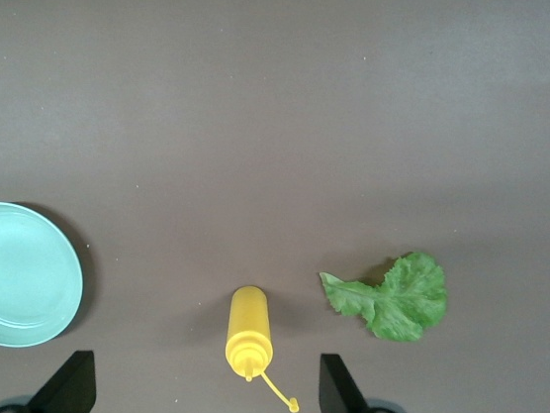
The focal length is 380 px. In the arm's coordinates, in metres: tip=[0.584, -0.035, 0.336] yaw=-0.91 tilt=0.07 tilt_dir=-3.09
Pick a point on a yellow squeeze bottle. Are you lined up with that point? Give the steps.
Yellow squeeze bottle: pixel (249, 349)
Going straight down, the gripper lands at: (235, 223)
Error right in the image ≈ 0.018 m
Error up in the image ≈ -0.096 m
Image right, in the arm's axes = (cos(yaw), sin(yaw)) = (cos(-0.91), sin(-0.91)) = (0.614, -0.790)
Image up, in the arm's axes = (-sin(yaw), cos(yaw)) = (0.790, 0.614)
Move = error right · image right + error up · image up = 0.018 · (0.614, -0.790) + (-0.096) · (0.790, 0.614) = (-0.065, -0.073) m
New position = tip + move = (0.584, -0.035) + (-0.065, -0.073) = (0.519, -0.108) m
Distance to move = √((-0.065)² + (-0.073)²) = 0.098 m
Lined up (within 0.02 m)? 0.098 ≥ 0.02, so no
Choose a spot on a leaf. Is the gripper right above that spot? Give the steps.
Leaf: pixel (408, 304)
Going straight down, the gripper lands at: (235, 223)
Error right in the image ≈ 0.225 m
Error up in the image ≈ -0.109 m
Image right, in the arm's axes = (cos(yaw), sin(yaw)) = (cos(-0.91), sin(-0.91)) = (0.614, -0.790)
Image up, in the arm's axes = (-sin(yaw), cos(yaw)) = (0.790, 0.614)
Move = error right · image right + error up · image up = 0.225 · (0.614, -0.790) + (-0.109) · (0.790, 0.614) = (0.052, -0.245) m
New position = tip + move = (0.584, -0.035) + (0.052, -0.245) = (0.636, -0.280) m
Distance to move = √(0.052² + (-0.245)²) = 0.250 m
Lined up (within 0.02 m)? 0.250 ≥ 0.02, so no
